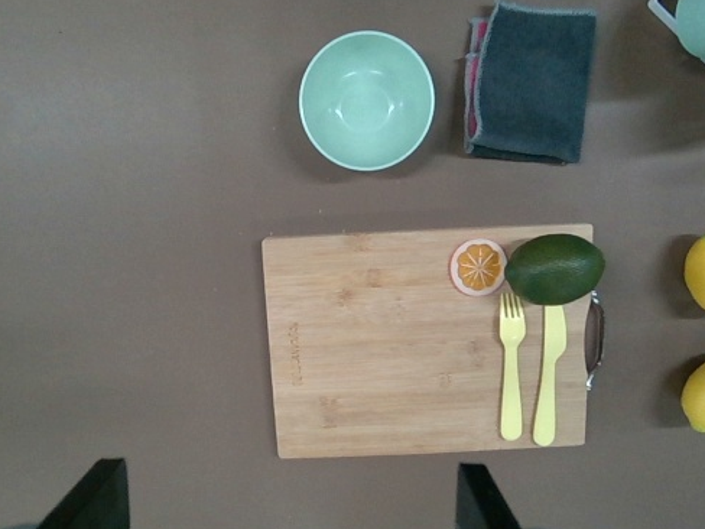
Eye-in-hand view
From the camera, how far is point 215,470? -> Around 60.7 centimeters.
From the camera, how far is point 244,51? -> Around 53.7 centimeters.
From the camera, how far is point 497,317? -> Around 56.9 centimeters.
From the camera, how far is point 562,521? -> Around 62.3 centimeters.
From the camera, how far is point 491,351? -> Around 57.7 centimeters.
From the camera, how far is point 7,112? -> Around 54.2 centimeters.
